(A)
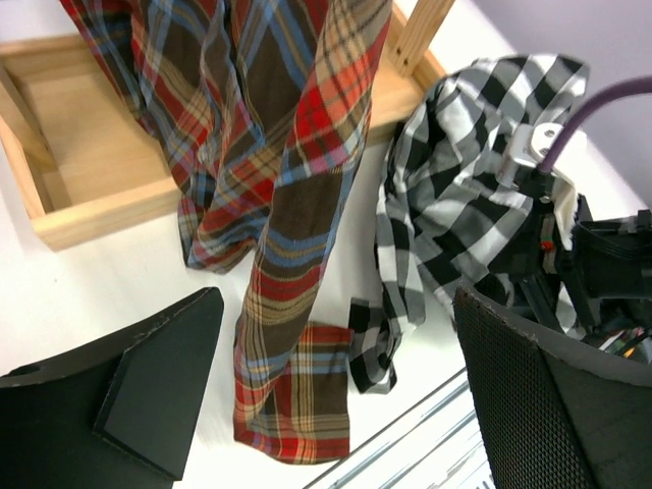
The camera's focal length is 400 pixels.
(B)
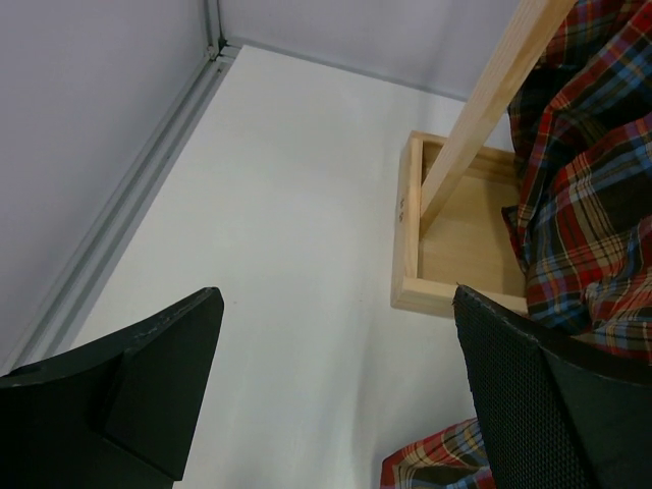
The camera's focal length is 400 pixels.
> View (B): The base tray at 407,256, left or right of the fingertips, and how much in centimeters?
right by 7.9cm
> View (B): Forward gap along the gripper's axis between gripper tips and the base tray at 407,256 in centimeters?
around 18.3cm
